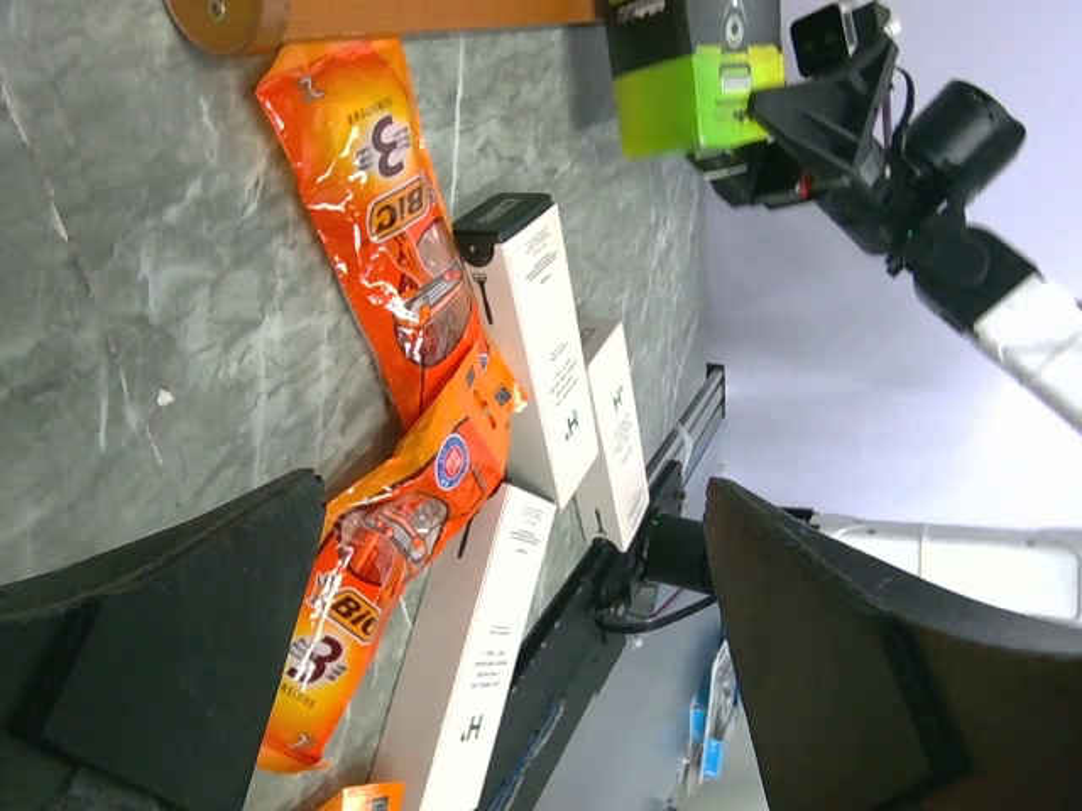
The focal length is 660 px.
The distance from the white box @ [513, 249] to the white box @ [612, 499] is 21 centimeters.
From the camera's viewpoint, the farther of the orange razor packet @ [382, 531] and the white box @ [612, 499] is the white box.
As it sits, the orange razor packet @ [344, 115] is 3 centimeters tall.
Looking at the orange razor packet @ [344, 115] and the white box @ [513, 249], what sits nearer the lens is the orange razor packet.
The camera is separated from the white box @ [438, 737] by 31 centimeters.
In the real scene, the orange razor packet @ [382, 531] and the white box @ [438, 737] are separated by 11 centimeters, point to point.
